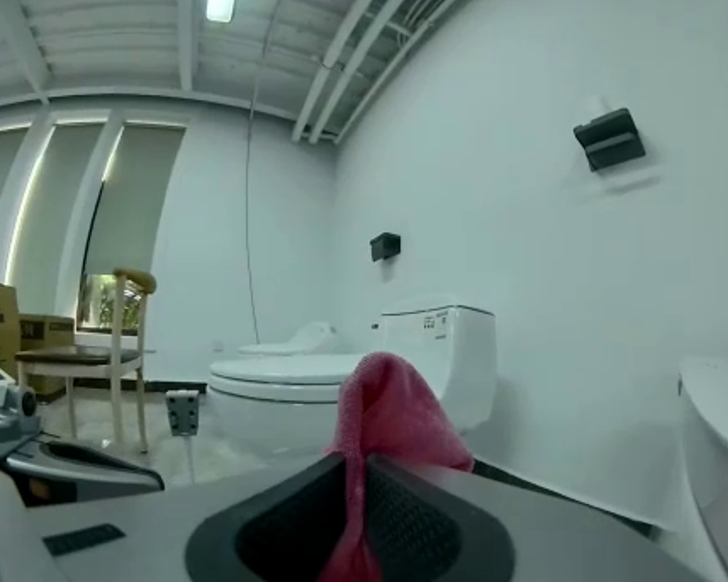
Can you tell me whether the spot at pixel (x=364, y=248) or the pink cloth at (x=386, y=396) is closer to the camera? the pink cloth at (x=386, y=396)
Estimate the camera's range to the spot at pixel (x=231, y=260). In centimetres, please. 202.2 cm
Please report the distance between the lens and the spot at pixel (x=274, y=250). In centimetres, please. 219.5 cm
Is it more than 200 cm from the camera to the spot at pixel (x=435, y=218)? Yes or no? no
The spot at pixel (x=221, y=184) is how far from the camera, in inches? 82.2 in
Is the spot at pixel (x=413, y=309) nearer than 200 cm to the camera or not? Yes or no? yes
